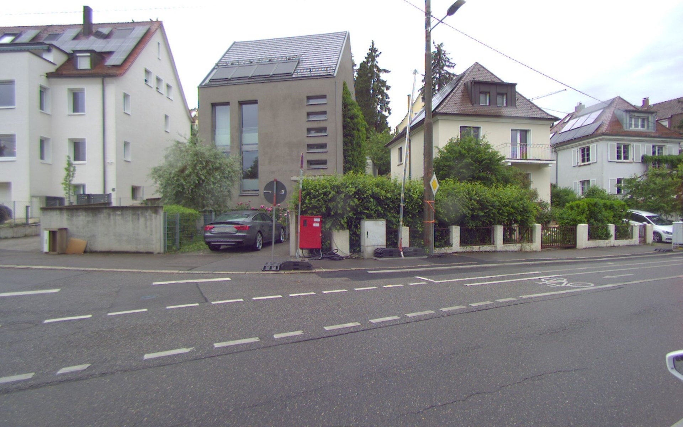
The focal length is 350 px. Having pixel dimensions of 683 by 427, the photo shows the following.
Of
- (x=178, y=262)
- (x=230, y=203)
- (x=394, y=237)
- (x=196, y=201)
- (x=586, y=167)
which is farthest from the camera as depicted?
(x=586, y=167)

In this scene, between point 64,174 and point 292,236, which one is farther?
point 64,174

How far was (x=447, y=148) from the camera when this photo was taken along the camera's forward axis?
62.5ft

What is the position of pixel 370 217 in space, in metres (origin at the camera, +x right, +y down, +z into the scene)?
(0.85, 0.05, 11.47)

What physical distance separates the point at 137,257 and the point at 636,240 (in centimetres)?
2436

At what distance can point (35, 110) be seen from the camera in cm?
2103

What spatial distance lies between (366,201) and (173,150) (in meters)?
9.06

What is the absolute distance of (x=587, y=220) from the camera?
59.8 ft

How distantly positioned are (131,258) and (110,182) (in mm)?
15254

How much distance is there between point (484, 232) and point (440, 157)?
6.12m

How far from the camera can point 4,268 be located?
314 inches

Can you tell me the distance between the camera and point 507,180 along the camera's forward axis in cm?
1873

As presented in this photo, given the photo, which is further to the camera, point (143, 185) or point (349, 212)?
point (143, 185)

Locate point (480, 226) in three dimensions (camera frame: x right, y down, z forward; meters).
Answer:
(5.72, 0.42, 14.72)

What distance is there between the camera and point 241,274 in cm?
813

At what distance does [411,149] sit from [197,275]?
905 inches

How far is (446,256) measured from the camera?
11.5 m

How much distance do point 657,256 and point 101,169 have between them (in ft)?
94.2

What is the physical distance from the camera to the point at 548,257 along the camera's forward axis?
12158 mm

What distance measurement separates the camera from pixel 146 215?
11.6 meters

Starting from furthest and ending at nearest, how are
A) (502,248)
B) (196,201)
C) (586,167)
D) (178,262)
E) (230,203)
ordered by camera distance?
(586,167) → (230,203) → (196,201) → (502,248) → (178,262)

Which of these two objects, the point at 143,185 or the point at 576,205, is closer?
the point at 576,205

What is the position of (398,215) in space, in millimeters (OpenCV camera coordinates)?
(1789, -15, 11513)
